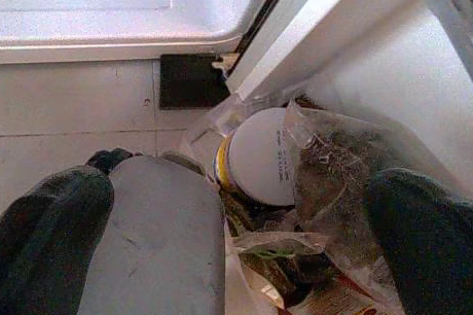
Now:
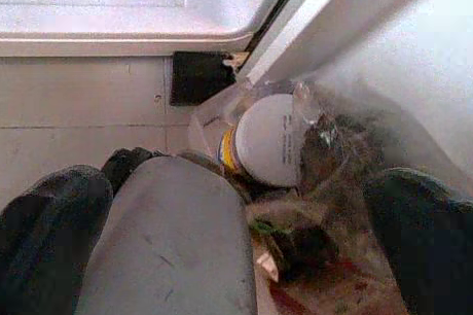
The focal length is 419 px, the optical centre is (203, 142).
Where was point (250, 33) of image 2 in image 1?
[239, 34]
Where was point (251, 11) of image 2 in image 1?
[239, 12]
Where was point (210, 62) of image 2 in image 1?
[199, 64]
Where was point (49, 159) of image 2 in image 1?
[38, 167]
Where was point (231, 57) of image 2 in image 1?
[221, 59]
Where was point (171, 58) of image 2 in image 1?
[158, 61]
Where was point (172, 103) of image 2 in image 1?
[161, 107]
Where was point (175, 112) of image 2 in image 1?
[164, 116]
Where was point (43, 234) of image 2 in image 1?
on the gripper
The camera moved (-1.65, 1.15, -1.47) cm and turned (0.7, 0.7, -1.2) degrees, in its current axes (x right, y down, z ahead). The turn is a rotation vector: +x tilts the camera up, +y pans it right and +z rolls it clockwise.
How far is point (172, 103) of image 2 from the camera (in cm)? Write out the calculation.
In image 1: (161, 107)
Lens distortion: small
Without the rotation = (161, 107) rotated by (-0.7, -0.7, 1.2) degrees = (157, 111)
Shift in x = 157 − 172 = -15 px
Pixels from centre = 157 − 203 = -46 px
Depth = (focal length × move right − pixels from centre × move ahead) ÷ shift = (419 × (-1.65) − (-46) × (-1.47)) ÷ (-15) = (-691.35 − 67.62) ÷ (-15) = -758.97 ÷ (-15) = 50.6 cm
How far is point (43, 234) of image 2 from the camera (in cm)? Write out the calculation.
In image 1: it moves with the camera, so can't triangulate
Depth by eye ≈ 6.8 cm
